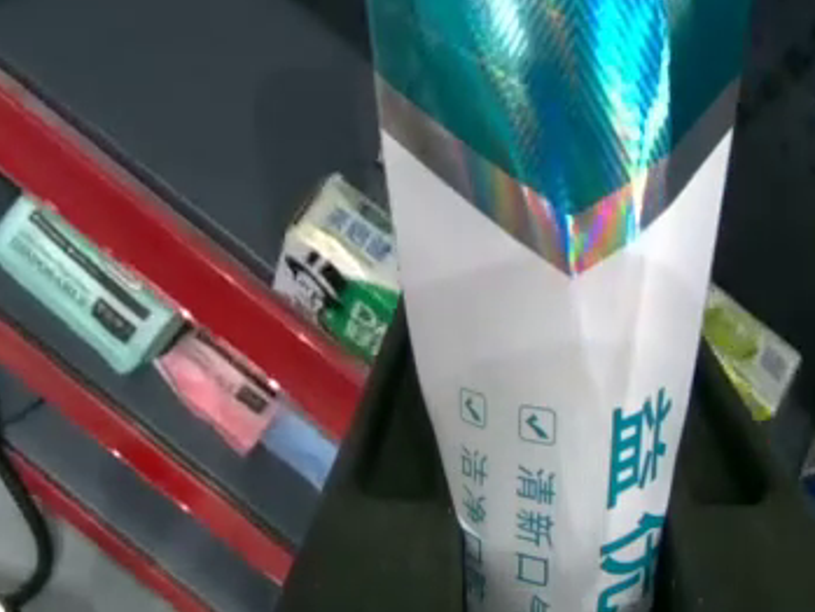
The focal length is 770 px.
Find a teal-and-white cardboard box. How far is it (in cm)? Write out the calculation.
Location: (89, 290)
Edges: (5, 218), (158, 351)
Span in pixels = √((158 - 5)² + (351 - 218)²) = 203 px
Physical span ≈ 17.7 cm
Depth = focal length · physical span / span in pixels = 770 · 17.7 / 203 = 67.1 cm
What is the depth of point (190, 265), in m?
0.330
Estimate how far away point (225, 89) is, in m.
0.374
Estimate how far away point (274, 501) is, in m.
0.696
